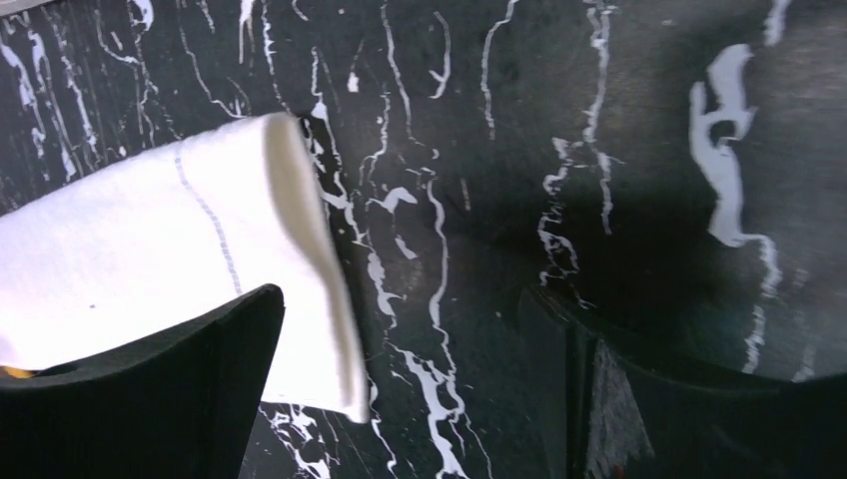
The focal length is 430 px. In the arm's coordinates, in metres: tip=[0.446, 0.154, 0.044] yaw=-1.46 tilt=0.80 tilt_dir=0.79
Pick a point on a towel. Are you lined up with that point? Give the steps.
Towel: pixel (189, 225)
Where the gripper would land if it went straight down: (439, 271)
Error right in the picture ≈ -0.147 m
Error up in the picture ≈ 0.002 m
Picture right, in the arm's axes = (cos(yaw), sin(yaw)) = (cos(-1.46), sin(-1.46)) = (0.111, -0.994)
Picture up, in the arm's axes = (-sin(yaw), cos(yaw)) = (0.994, 0.111)
Move = error right * picture right + error up * picture up = -0.147 * (0.111, -0.994) + 0.002 * (0.994, 0.111) = (-0.014, 0.146) m
Goal = tip + move = (0.446, 0.154) + (-0.014, 0.146) = (0.432, 0.300) m
Length of the move = sqrt((-0.014)^2 + 0.146^2) = 0.147 m
Lined up (within 0.02 m)? 0.147 >= 0.02, so no
